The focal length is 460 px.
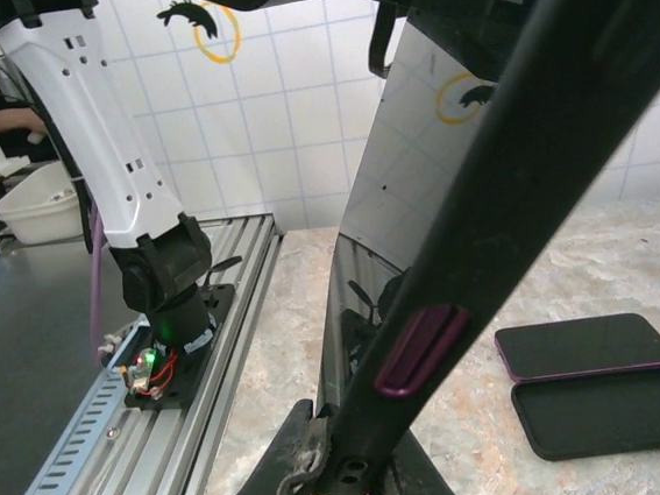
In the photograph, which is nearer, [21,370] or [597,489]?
[597,489]

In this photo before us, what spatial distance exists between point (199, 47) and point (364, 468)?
0.700 meters

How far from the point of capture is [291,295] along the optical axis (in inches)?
22.73

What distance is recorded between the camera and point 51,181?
0.954 meters

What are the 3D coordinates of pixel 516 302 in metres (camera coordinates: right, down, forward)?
(0.208, 0.061, 0.504)

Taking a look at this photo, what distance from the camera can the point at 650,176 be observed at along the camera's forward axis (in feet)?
2.345

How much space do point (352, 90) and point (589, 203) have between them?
15.45 inches

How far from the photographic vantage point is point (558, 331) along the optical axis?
44.3cm

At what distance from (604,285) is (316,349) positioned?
1.091 feet

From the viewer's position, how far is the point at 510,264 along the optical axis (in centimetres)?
4.7

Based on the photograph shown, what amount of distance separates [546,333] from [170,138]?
0.609m

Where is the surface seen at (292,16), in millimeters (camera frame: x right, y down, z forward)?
(-51, -317, 632)

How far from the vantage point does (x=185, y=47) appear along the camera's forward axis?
26.01 inches

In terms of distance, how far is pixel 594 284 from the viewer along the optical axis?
511 millimetres

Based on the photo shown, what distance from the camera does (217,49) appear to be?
66.0 cm

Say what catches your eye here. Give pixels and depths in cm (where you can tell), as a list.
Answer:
- empty black case (611, 411): 36.1 cm
- purple button (420, 349): 5.4 cm
- glossy screen (392, 200)

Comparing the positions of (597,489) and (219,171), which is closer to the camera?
(597,489)

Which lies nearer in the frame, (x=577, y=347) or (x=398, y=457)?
(x=398, y=457)
